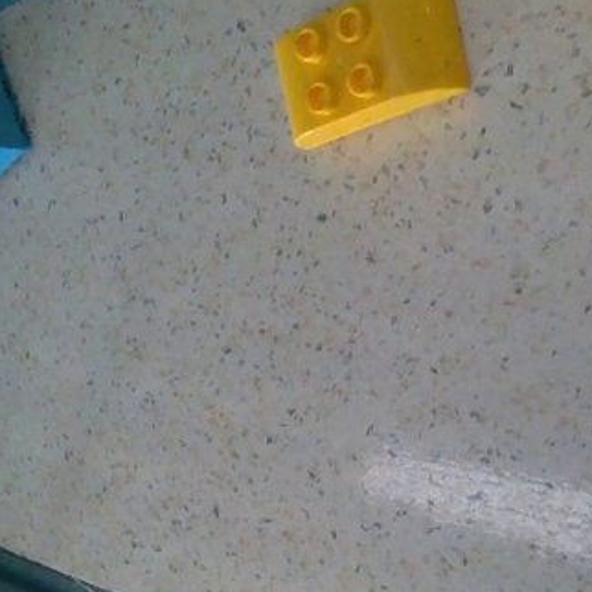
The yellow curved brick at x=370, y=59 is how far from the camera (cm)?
21.1 cm
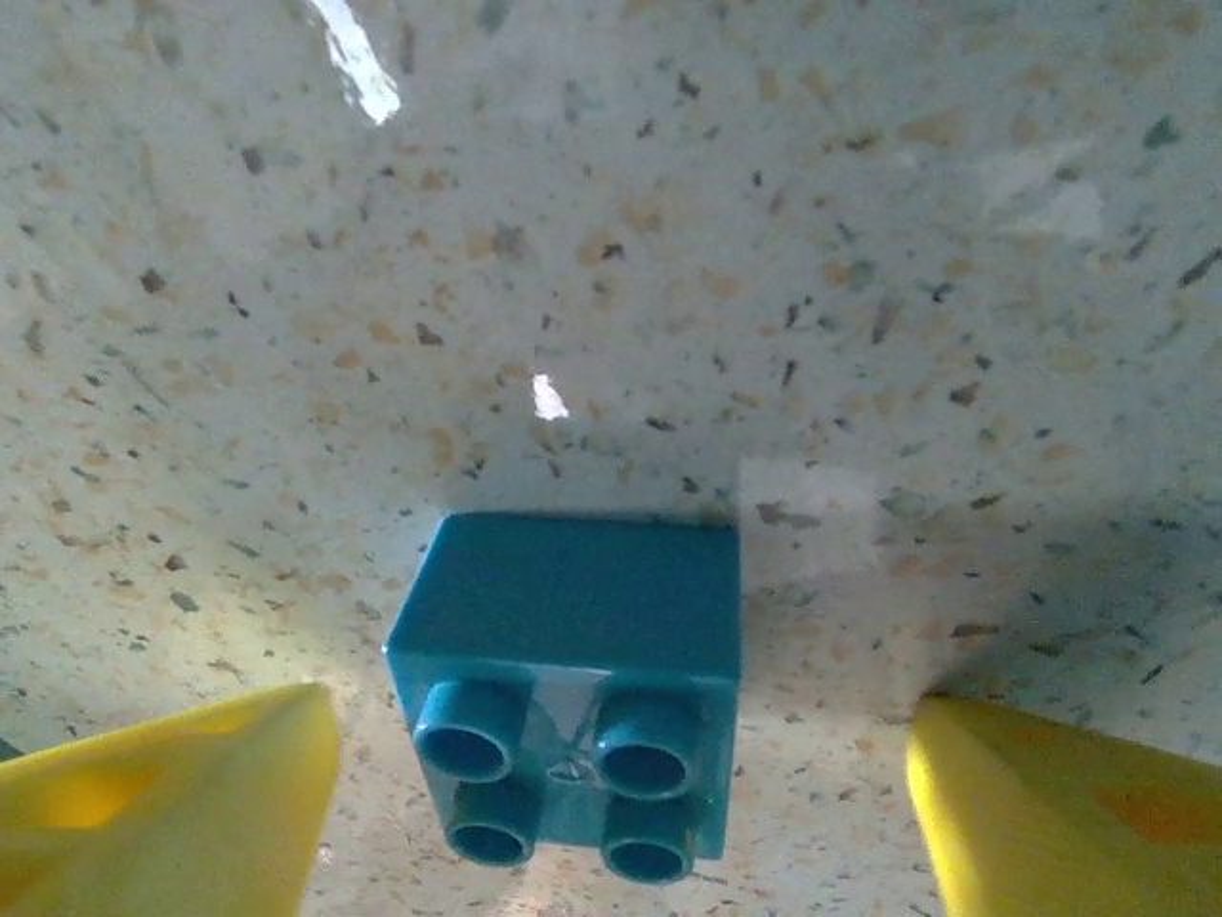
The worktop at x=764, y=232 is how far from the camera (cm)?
5.9 cm
